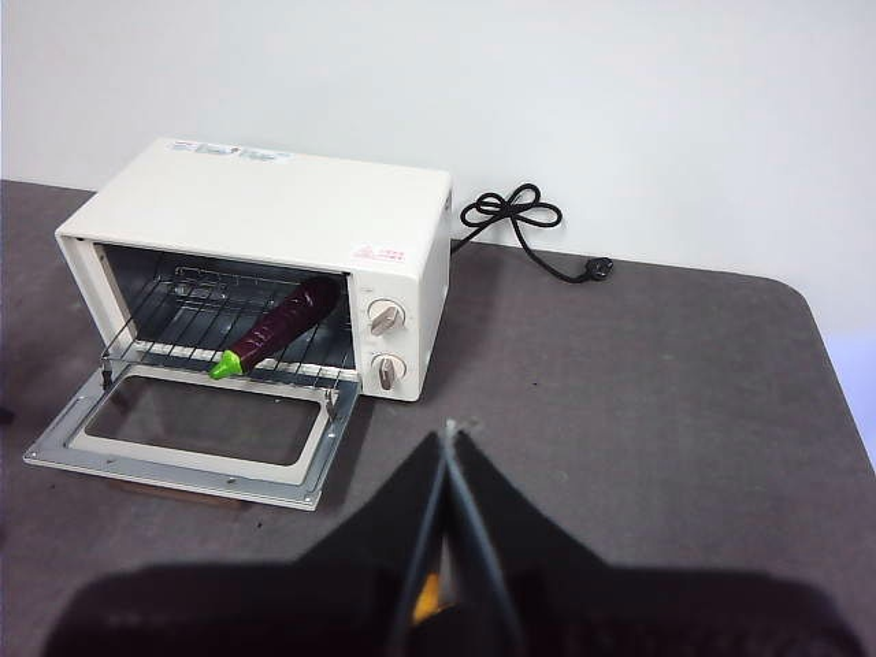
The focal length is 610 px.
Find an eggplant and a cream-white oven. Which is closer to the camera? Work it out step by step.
Eggplant: pixel (311, 301), depth ≈ 66.1 cm
Cream-white oven: pixel (199, 238), depth ≈ 59.1 cm
Depths: 59.1 < 66.1
Answer: cream-white oven
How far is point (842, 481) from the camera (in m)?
0.670
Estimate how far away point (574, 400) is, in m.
0.737
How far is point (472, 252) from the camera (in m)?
0.950
